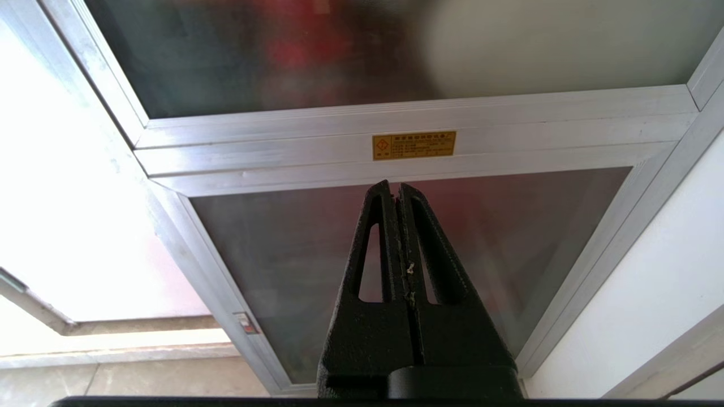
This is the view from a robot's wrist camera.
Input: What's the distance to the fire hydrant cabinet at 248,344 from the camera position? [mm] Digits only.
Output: 712
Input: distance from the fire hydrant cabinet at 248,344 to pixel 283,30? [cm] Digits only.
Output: 60.3
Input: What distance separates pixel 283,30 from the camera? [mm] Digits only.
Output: 318
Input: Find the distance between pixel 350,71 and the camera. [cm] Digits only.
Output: 34.7
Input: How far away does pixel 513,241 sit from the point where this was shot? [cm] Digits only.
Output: 53.6
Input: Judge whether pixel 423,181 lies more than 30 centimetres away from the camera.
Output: yes
